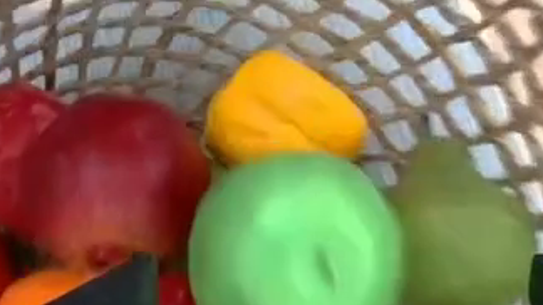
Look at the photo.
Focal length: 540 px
**Question:** On the horizontal interval spanning the centers of the green apple at (294, 262) and the green pear at (461, 238), which end, right or left, is the green apple at (294, 262) at?
**Answer:** left

**Question:** Suppose this photo were printed on window glass so it reads correctly from indoors. Seen from outdoors, is the green pear at (461, 238) to the left or right of the yellow fruit at (280, 109)?
**Answer:** left

